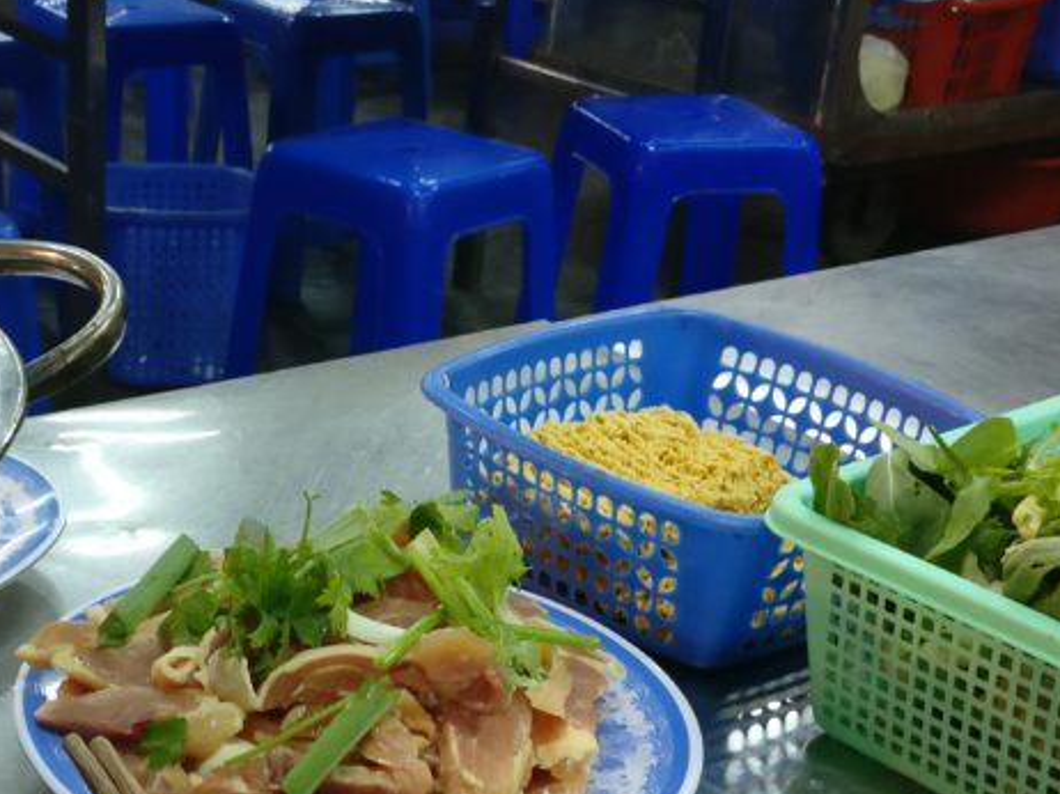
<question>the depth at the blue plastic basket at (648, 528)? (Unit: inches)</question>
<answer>The depth of the blue plastic basket at (648, 528) is 32.2 in.</answer>
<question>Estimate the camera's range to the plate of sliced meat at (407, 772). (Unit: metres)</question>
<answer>From the viewpoint of this photo, the plate of sliced meat at (407, 772) is 0.703 m away.</answer>
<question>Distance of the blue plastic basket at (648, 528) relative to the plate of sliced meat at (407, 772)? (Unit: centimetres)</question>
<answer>Between the plate of sliced meat at (407, 772) and the blue plastic basket at (648, 528), the distance is 16.4 cm.</answer>
